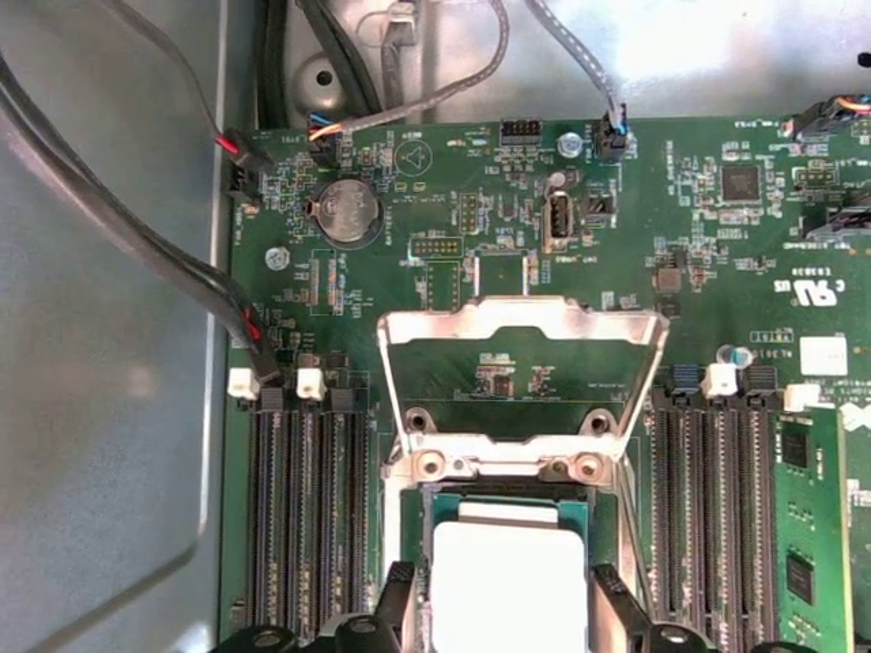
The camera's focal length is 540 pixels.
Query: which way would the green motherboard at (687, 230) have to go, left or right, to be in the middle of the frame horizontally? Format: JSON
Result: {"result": "left"}
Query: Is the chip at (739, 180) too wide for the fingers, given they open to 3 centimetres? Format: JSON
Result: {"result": false}
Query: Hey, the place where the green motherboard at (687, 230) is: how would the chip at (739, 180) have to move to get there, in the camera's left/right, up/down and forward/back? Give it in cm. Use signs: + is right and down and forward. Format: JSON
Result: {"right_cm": -1.6, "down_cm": 1.6, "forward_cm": 0.0}
